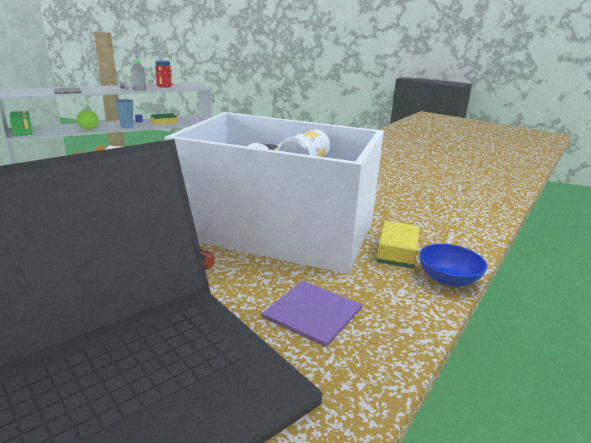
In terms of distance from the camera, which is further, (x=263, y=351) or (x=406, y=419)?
(x=263, y=351)

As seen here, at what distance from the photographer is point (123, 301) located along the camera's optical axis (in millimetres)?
531

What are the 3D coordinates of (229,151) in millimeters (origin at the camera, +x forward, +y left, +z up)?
(661, 96, 101)

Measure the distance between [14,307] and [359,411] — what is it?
362 mm

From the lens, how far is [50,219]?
484 mm

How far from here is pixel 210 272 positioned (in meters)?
0.67

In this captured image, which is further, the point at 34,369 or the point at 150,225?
the point at 150,225

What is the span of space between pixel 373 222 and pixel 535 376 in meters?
1.16

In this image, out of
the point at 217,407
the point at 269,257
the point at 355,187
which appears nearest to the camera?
the point at 217,407

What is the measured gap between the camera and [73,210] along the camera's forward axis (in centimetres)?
49.7

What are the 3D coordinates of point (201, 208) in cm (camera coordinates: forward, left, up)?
(71.7, 14.8, 2.1)

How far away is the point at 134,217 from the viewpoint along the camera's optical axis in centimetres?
53.9

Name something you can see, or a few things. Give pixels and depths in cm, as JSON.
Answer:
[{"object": "bowl", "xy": [452, 264], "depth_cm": 70.3}, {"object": "sponge", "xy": [398, 244], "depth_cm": 69.8}, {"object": "laptop", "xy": [108, 321], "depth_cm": 52.1}, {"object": "tile", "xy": [312, 313], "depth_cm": 57.9}]

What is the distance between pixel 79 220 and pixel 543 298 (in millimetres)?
2067

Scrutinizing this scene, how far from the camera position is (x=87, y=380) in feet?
1.49

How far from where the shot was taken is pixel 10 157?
1.78 metres

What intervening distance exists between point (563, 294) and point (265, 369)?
2.03 m

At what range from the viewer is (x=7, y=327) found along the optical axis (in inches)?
18.11
